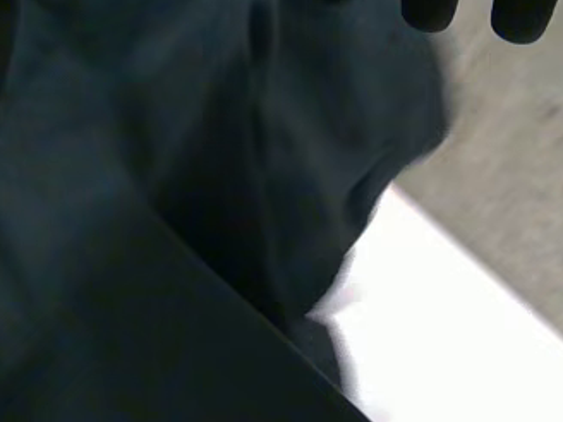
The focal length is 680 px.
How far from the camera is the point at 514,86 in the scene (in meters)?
0.640

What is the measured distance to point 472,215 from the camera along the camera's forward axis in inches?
26.37

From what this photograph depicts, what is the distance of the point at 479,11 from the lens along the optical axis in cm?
65.2

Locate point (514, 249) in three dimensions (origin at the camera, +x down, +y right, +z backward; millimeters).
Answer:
(38, 227, -651)

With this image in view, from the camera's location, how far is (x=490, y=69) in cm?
65.1

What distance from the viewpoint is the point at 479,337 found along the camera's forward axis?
51.5 cm

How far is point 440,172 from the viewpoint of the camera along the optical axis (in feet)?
2.246

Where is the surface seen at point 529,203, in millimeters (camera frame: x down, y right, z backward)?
(-7, 237, -640)

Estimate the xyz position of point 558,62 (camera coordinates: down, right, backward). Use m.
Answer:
(-0.135, 0.253, -0.618)

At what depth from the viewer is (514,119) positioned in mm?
643

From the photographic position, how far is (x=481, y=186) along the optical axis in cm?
66.3

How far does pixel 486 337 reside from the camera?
1.717 feet
